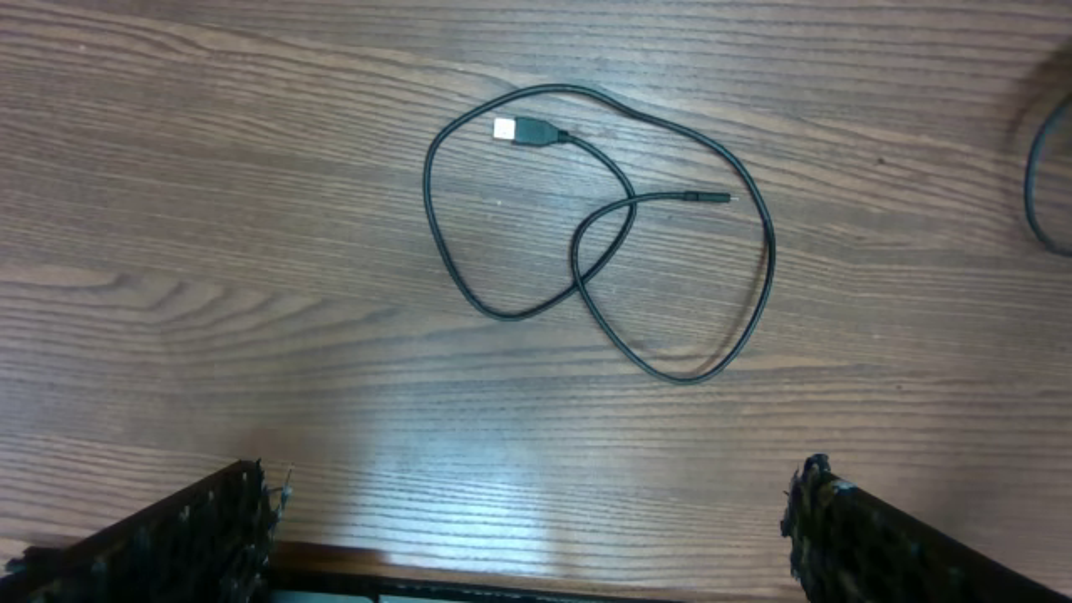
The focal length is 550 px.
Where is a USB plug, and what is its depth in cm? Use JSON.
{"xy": [526, 131], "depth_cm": 34.4}
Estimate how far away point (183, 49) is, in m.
0.335
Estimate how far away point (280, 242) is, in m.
0.358
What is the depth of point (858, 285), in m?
0.384
